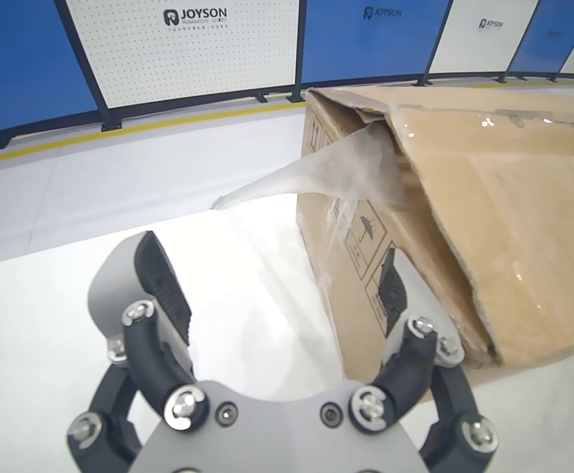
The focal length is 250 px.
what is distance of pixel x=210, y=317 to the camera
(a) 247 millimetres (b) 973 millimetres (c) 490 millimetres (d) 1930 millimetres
(a) 247 millimetres
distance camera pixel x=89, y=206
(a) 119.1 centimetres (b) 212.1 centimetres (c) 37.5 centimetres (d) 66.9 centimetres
(a) 119.1 centimetres
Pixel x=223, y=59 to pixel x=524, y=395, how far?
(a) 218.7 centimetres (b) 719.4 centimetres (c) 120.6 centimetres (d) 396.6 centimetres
(a) 218.7 centimetres
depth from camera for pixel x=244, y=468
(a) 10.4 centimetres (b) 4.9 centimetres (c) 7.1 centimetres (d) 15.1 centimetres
(b) 4.9 centimetres
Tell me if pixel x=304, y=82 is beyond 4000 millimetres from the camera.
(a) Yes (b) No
(b) No
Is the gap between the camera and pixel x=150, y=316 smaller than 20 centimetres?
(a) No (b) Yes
(b) Yes
